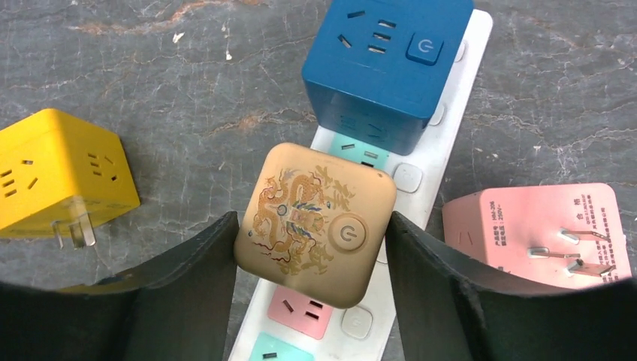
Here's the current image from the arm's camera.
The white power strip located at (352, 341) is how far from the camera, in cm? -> 17.3 centimeters
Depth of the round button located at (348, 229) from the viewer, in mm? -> 124 millimeters
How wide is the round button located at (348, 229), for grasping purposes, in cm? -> 1.5 centimeters
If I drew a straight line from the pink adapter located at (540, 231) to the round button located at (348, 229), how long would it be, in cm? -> 8.9 centimeters
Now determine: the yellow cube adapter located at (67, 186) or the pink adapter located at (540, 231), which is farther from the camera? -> the yellow cube adapter
